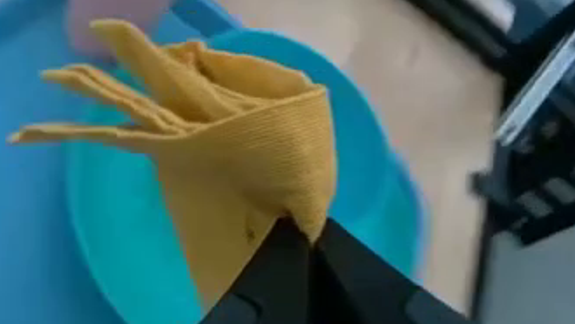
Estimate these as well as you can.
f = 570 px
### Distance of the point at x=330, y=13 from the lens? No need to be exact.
About 24 inches

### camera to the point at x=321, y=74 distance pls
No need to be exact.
About 17 inches

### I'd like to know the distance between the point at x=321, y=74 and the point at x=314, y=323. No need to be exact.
About 13 inches

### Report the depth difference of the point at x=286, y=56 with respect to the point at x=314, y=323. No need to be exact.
About 13 inches

